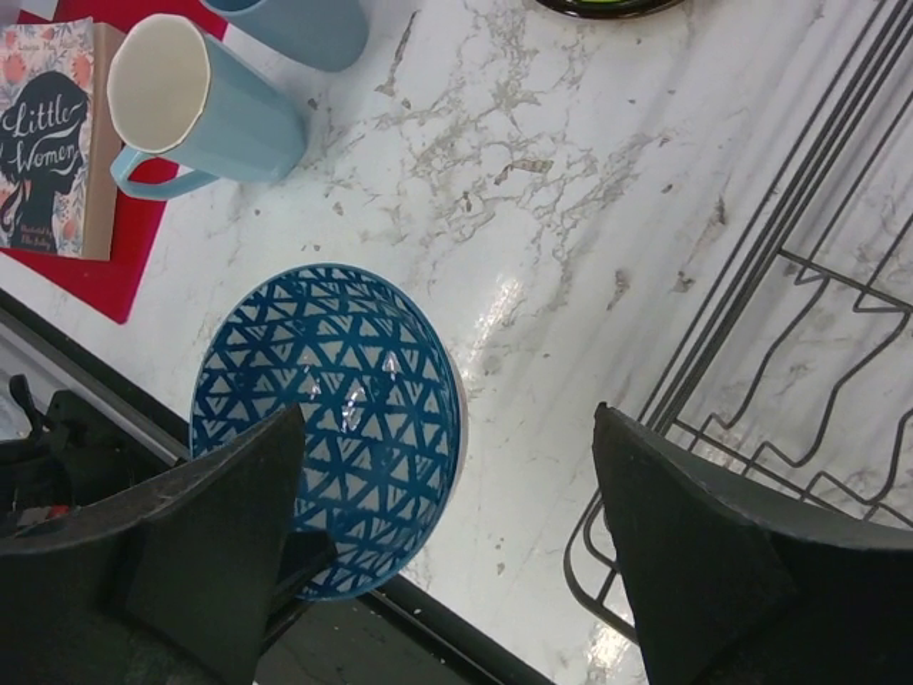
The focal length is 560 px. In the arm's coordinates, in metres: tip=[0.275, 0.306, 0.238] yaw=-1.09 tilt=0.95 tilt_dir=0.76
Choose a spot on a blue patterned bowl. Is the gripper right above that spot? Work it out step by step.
Blue patterned bowl: at (324, 338)
Where the gripper would land: (573, 385)
Gap right in the picture ≈ -0.081 m
Gap up in the picture ≈ 0.026 m
Picture right, in the arm's axes = (cos(yaw), sin(yaw)) = (cos(-1.09), sin(-1.09)) = (0.462, -0.887)
Picture up, in the arm's axes = (-sin(yaw), cos(yaw)) = (0.887, 0.462)
Move = gap right * picture right + gap up * picture up = -0.081 * (0.462, -0.887) + 0.026 * (0.887, 0.462) = (-0.014, 0.084) m
Target = tip + move = (0.275, 0.306) + (-0.014, 0.084) = (0.261, 0.390) m
Distance to move = sqrt((-0.014)^2 + 0.084^2) = 0.085 m
Lined up (within 0.02 m)? 0.085 >= 0.02, so no
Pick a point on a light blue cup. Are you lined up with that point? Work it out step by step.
Light blue cup: at (243, 136)
Where the gripper would land: (573, 385)
Gap right in the picture ≈ -0.194 m
Gap up in the picture ≈ 0.161 m
Picture right, in the arm's axes = (cos(yaw), sin(yaw)) = (cos(-1.09), sin(-1.09)) = (0.462, -0.887)
Picture up, in the arm's axes = (-sin(yaw), cos(yaw)) = (0.887, 0.462)
Move = gap right * picture right + gap up * picture up = -0.194 * (0.462, -0.887) + 0.161 * (0.887, 0.462) = (0.053, 0.246) m
Target = tip + move = (0.275, 0.306) + (0.053, 0.246) = (0.328, 0.552) m
Distance to move = sqrt(0.053^2 + 0.246^2) = 0.252 m
Lined up (within 0.02 m)? 0.252 >= 0.02, so no
